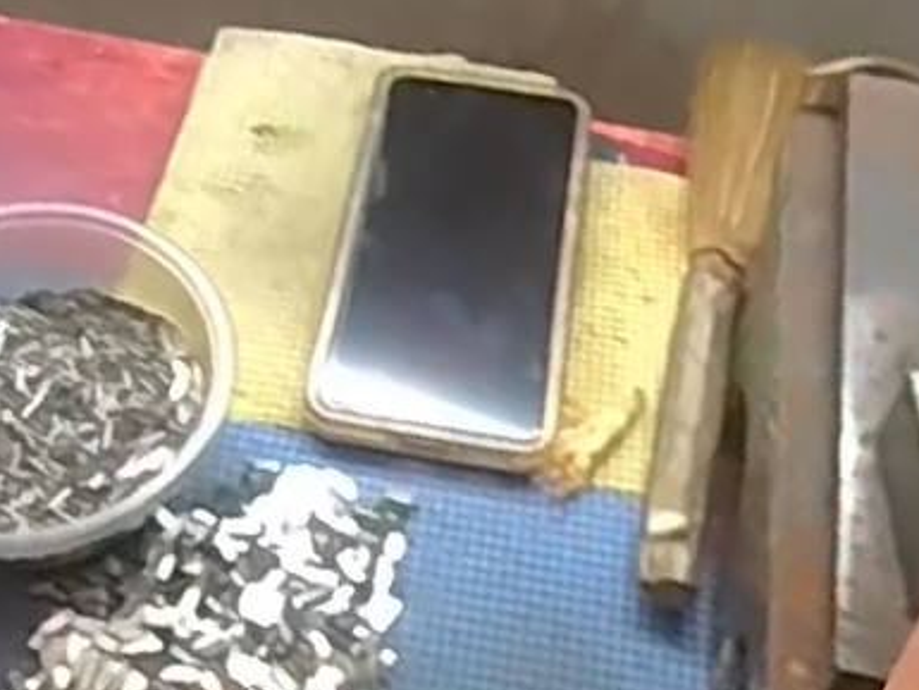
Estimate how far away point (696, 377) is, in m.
0.47
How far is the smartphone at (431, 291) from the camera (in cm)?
48.9
